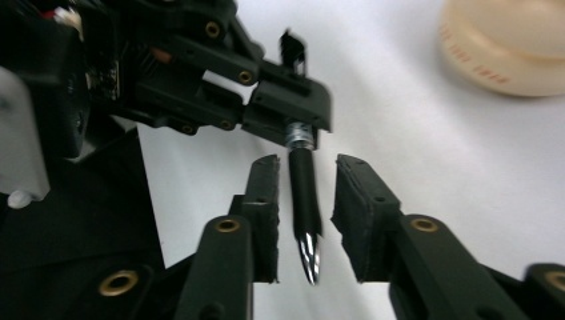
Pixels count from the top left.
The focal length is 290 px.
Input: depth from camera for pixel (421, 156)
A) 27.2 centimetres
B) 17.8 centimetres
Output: B
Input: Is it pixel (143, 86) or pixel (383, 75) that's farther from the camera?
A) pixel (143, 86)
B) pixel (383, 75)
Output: B
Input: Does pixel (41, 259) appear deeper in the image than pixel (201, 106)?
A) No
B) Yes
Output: B
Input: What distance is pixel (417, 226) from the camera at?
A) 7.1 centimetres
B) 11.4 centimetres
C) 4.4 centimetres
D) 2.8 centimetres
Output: A
